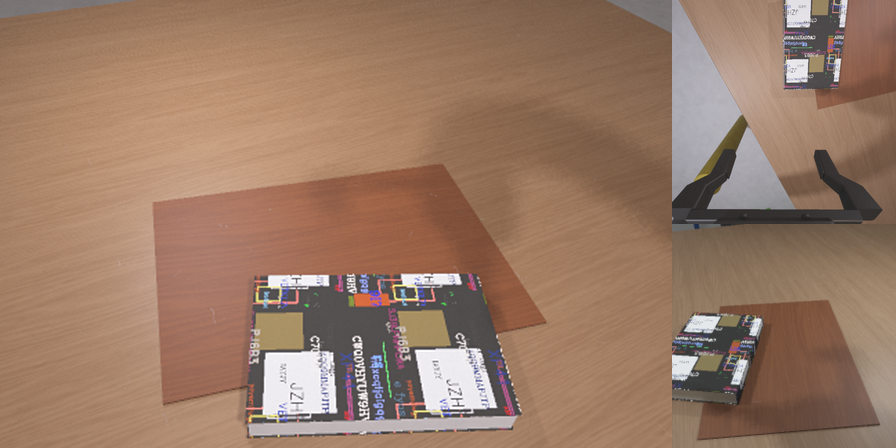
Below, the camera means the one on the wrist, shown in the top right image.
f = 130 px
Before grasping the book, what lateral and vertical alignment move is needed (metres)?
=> I'd say 0.094m to the right and 0.077m up.
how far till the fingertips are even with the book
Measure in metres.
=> Approximately 0.287m.
